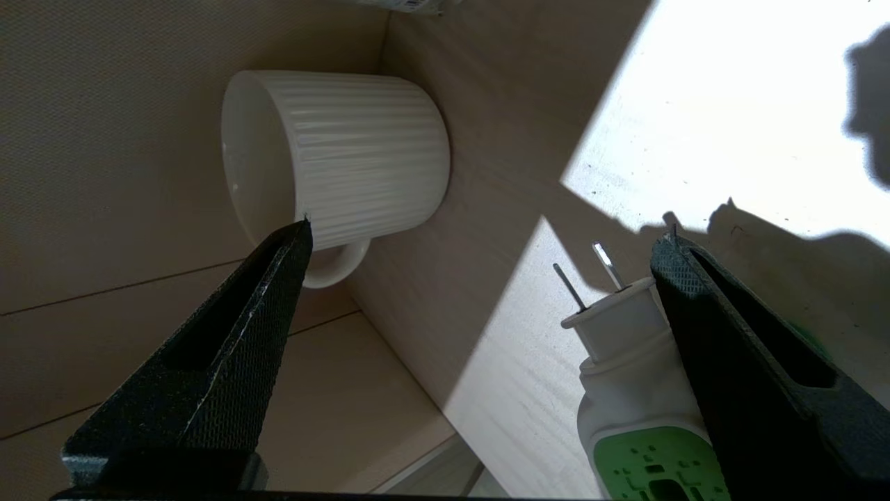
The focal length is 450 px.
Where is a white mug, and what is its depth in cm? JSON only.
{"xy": [338, 157], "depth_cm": 20.5}
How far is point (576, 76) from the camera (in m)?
0.19
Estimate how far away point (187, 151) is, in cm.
23.3
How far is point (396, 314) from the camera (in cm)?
32.9
